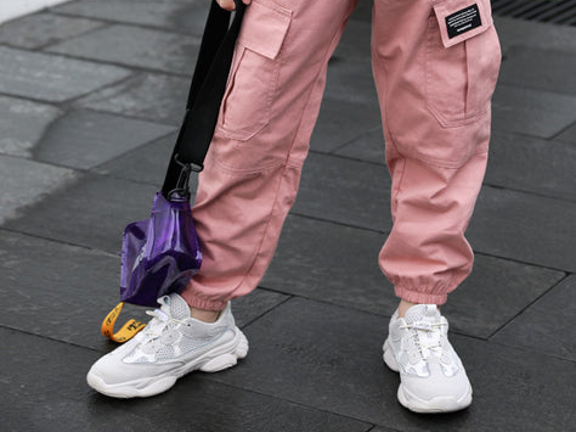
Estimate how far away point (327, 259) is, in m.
3.20
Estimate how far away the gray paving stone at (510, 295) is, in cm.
306.8
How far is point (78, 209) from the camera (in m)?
3.52
